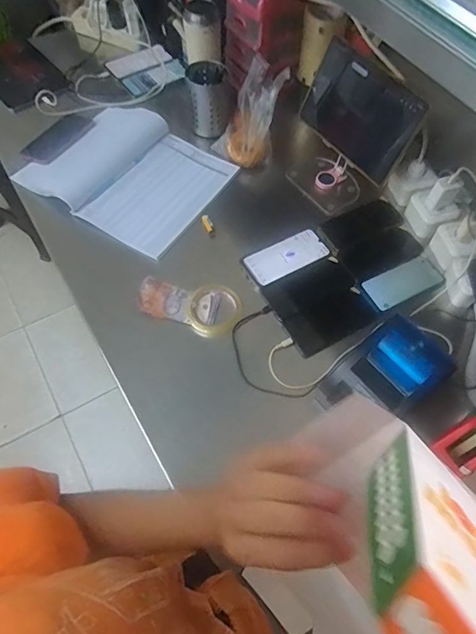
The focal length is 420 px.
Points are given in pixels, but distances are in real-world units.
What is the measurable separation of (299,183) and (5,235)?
1.309 metres

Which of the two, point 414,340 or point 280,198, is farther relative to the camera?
point 280,198

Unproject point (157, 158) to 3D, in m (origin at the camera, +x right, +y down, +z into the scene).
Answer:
(-0.171, -0.342, 0.926)

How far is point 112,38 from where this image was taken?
112.1 centimetres

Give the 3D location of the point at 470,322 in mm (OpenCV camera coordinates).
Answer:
(421, 10, 723)

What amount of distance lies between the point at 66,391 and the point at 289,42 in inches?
48.72

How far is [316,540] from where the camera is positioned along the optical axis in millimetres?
225

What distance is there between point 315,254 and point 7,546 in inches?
25.70

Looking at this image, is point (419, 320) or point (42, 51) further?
point (42, 51)

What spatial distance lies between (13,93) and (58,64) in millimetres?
149

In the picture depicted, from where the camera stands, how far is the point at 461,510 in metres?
0.196

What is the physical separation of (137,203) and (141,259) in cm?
13.3

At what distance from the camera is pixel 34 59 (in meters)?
1.221

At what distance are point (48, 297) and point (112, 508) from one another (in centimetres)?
138.4

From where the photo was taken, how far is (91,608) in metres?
0.247

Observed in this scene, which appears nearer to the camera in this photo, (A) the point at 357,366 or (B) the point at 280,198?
(A) the point at 357,366

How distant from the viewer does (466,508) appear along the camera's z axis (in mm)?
203

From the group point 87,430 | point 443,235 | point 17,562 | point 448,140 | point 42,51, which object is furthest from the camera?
point 87,430

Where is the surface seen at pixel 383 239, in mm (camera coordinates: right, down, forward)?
(322, -171, 899)

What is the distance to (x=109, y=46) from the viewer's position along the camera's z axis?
1.134 m

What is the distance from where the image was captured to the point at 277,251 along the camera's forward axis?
80.9 centimetres

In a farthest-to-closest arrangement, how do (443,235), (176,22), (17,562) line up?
1. (176,22)
2. (443,235)
3. (17,562)

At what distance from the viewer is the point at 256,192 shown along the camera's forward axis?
1169 millimetres
